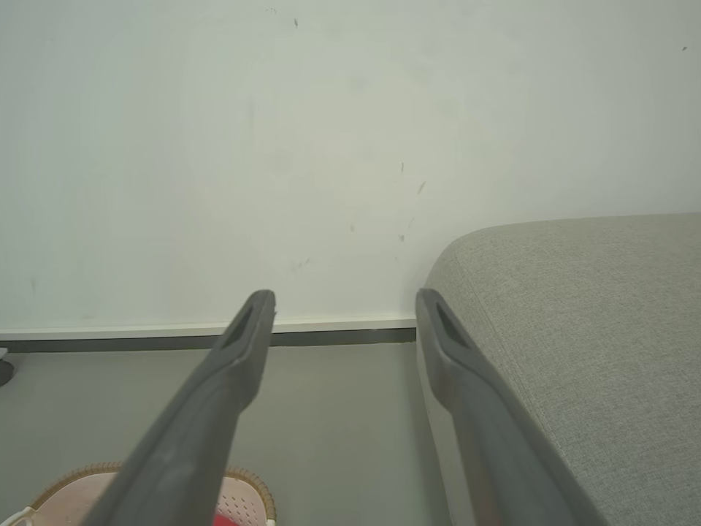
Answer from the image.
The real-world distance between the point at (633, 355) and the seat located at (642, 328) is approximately 32 mm.
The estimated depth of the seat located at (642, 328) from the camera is 269 mm.
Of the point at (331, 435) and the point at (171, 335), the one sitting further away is the point at (171, 335).
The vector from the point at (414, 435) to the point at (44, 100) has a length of 801 mm.
